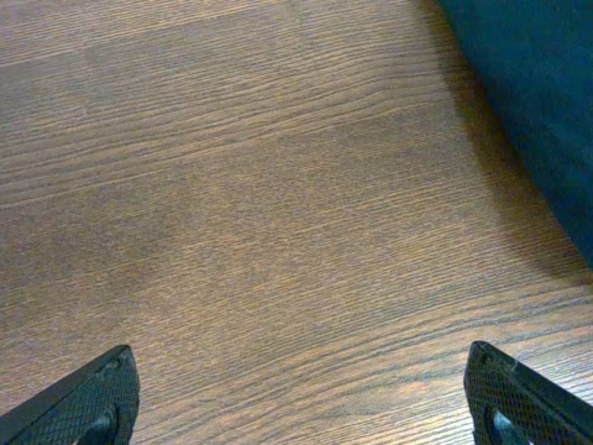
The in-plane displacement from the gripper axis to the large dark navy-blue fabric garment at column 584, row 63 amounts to 0.138 m to the right and 0.057 m up.
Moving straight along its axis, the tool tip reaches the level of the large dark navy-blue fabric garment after 0.139 m.
